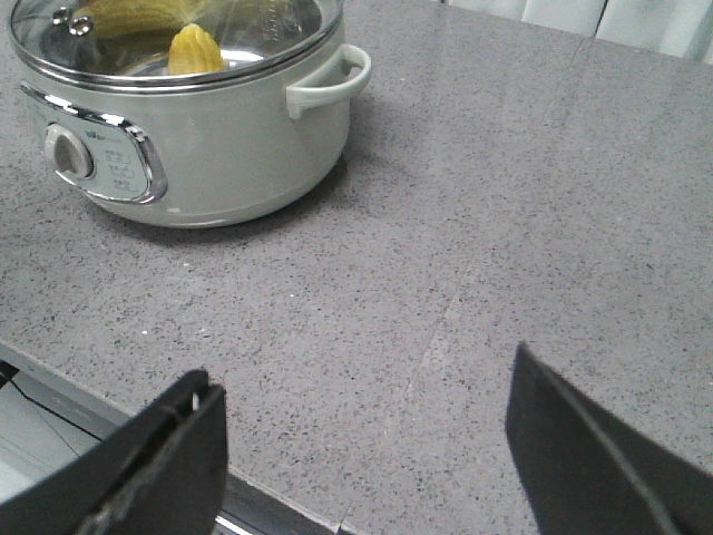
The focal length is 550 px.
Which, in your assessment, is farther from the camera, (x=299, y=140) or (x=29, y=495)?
(x=299, y=140)

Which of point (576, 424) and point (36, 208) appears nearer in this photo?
point (576, 424)

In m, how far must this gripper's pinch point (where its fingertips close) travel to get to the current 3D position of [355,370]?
0.245

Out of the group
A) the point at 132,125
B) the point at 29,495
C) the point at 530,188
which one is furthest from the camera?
the point at 530,188

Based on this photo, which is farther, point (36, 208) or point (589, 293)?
point (36, 208)

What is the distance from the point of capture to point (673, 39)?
0.637 metres

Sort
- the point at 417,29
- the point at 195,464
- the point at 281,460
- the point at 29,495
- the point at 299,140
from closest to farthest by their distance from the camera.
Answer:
the point at 29,495 → the point at 195,464 → the point at 281,460 → the point at 299,140 → the point at 417,29

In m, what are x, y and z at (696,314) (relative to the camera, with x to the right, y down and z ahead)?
(0.244, 0.043, 0.394)

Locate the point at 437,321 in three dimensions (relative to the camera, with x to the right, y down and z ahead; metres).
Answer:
(0.059, 0.047, 0.385)

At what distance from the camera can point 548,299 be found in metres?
0.401

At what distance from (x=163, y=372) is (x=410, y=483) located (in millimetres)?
169

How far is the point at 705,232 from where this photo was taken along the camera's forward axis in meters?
0.450

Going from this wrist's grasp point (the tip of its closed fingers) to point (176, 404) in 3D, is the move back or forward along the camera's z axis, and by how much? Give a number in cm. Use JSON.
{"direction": "back", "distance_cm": 2.1}

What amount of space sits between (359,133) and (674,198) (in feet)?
0.936

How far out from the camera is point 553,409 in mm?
92

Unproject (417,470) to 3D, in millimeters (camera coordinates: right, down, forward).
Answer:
(37, 124, 316)

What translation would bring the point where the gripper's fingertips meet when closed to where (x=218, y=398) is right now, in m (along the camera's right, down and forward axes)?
(-0.030, -0.003, -0.006)

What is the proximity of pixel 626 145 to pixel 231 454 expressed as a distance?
1.466 ft

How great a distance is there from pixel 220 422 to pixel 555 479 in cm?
6.4

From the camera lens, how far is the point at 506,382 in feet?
1.162

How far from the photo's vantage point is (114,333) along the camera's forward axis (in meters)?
0.375

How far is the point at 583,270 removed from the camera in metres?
0.420

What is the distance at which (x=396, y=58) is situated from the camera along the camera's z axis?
63.0cm

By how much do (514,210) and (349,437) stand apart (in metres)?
0.242

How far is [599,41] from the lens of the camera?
2.174ft

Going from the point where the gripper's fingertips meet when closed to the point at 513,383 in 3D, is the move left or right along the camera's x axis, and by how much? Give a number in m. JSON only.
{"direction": "right", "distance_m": 0.029}

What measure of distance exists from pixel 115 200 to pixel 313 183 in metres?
0.146
